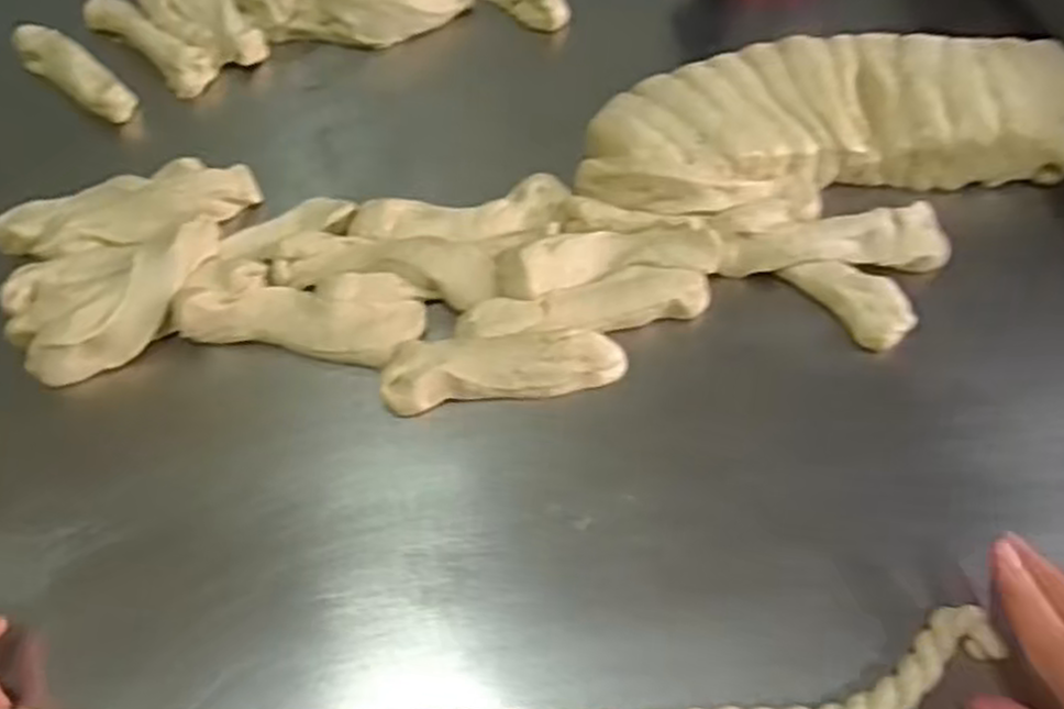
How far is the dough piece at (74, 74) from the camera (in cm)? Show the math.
Endpoints: (13, 29), (134, 113)
Actual size ≈ 11.9 cm
Apparent size = √((134 - 13)² + (113 - 29)²) = 147 px
Focal length ≈ 820 px
Depth = focal length × actual size / apparent size = 820 × 11.9 / 147 = 66.4 cm
